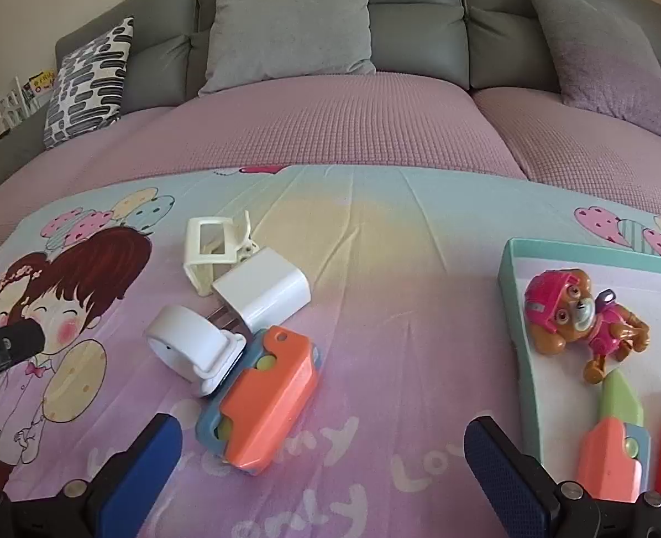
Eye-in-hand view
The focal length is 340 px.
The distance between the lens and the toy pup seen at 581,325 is 13.3 centimeters.
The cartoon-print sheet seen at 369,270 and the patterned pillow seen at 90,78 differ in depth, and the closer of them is the cartoon-print sheet.
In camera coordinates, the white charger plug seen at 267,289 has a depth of 18.1 centimeters.
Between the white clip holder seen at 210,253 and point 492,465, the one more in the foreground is point 492,465.
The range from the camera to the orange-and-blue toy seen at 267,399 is 14.0 centimeters.
